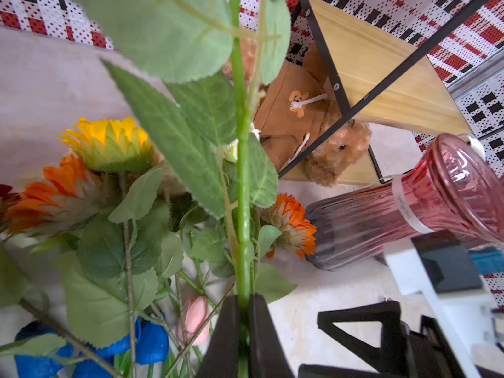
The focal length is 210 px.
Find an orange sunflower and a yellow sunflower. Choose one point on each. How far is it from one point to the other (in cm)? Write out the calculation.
Orange sunflower: at (60, 201), depth: about 17.3 cm
Yellow sunflower: at (114, 147), depth: about 19.2 cm
Gap in the image plane: about 5.5 cm
Depth gap = 19.2 - 17.3 = 1.9 cm
Straight-line distance = sqrt(gap in the image plane^2 + depth gap^2) = sqrt(5.5^2 + 1.9^2) = 5.8 cm
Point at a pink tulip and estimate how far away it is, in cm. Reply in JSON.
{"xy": [196, 306], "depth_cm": 23.2}
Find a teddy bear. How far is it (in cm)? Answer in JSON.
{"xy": [297, 112], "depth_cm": 33.1}
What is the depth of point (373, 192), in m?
0.252
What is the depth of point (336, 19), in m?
0.311
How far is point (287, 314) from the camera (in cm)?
29.9
